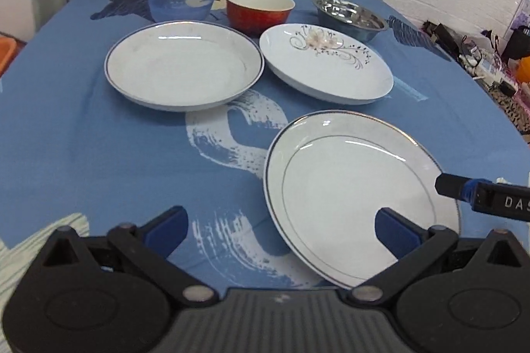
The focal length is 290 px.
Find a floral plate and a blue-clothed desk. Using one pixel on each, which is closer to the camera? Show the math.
Floral plate: at (326, 64), depth ≈ 40.1 cm
Blue-clothed desk: at (63, 134), depth ≈ 21.8 cm
Compare the depths: 21.8 < 40.1
Closer to the camera: blue-clothed desk
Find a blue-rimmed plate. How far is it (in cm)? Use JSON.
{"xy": [185, 64], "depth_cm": 32.0}
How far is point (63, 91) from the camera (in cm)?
25.5
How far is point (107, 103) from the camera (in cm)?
25.8
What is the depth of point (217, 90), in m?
0.299
